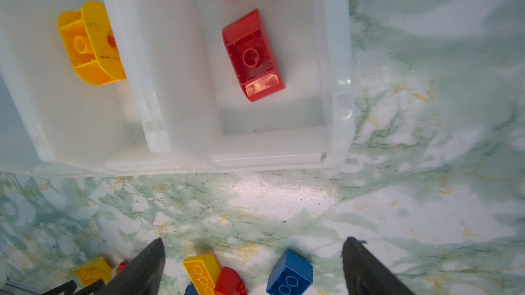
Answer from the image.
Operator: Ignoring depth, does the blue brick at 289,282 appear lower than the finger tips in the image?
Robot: Yes.
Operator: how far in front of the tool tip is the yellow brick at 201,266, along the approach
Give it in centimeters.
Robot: Approximately 9.2 cm.
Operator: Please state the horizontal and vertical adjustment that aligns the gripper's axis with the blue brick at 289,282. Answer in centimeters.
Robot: 4.1 cm to the right, 14.2 cm down.
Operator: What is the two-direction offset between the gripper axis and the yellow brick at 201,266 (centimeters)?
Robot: 6.0 cm to the left, 15.9 cm down.
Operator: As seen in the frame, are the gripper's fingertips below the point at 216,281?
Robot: No.
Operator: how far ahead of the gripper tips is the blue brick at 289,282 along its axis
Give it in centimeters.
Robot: Approximately 6.4 cm.
